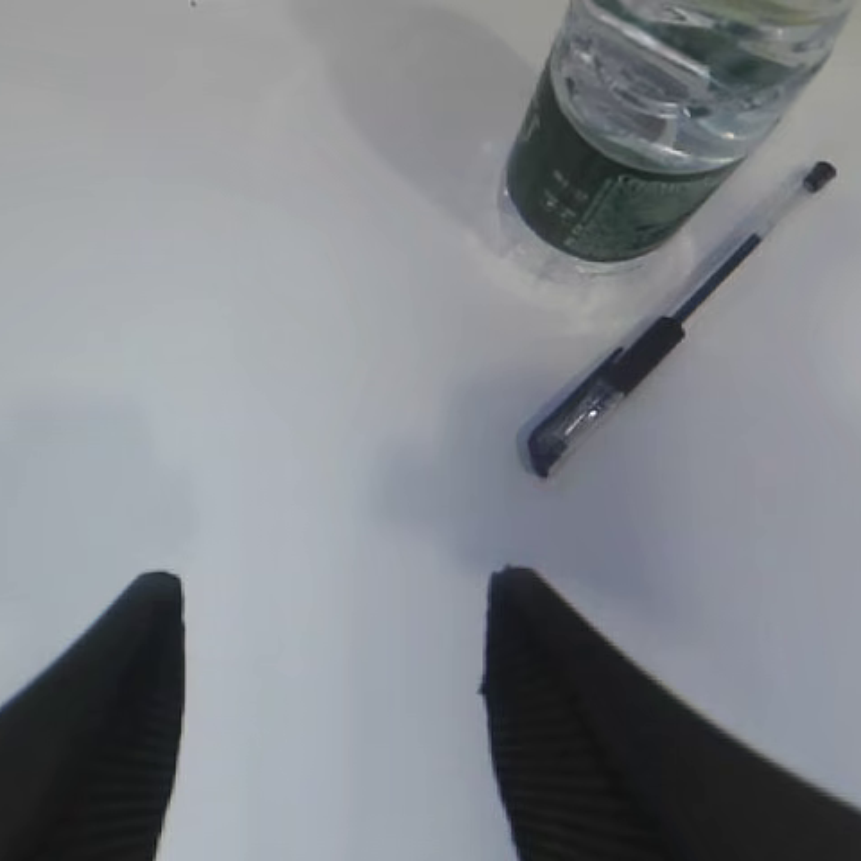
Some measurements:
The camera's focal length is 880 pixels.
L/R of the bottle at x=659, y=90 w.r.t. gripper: right
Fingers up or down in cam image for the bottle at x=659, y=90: up
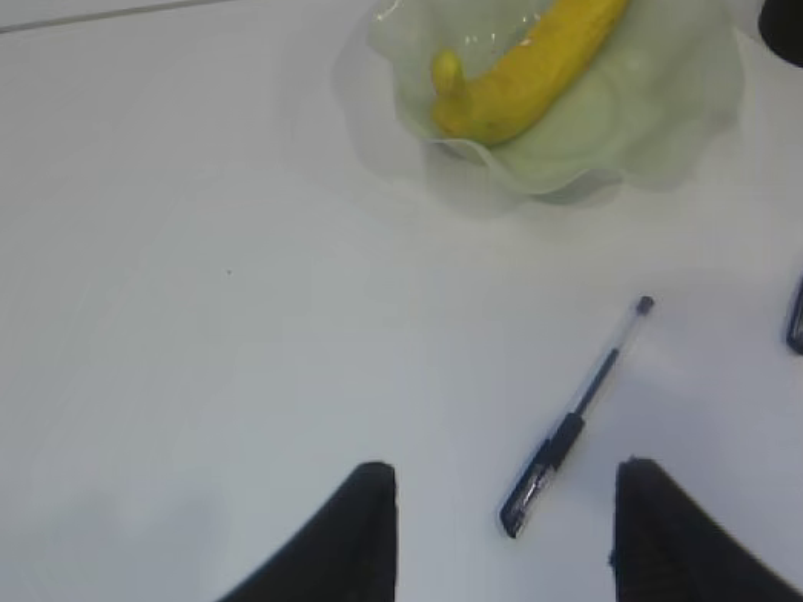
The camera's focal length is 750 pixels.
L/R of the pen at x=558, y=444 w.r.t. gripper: right
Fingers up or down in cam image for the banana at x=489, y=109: up
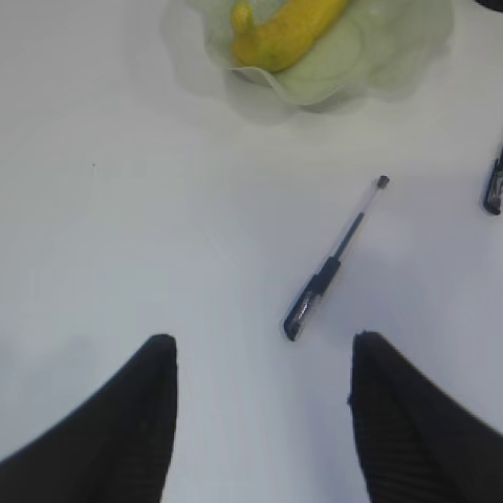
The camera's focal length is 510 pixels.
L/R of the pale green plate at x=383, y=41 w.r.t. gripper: right
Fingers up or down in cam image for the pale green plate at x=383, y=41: up
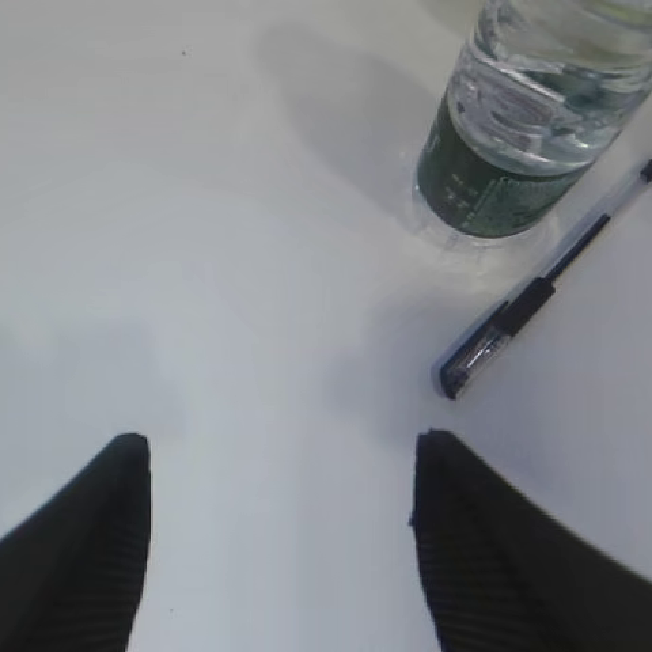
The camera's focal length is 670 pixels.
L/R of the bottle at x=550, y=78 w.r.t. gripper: right
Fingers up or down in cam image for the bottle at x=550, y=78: up
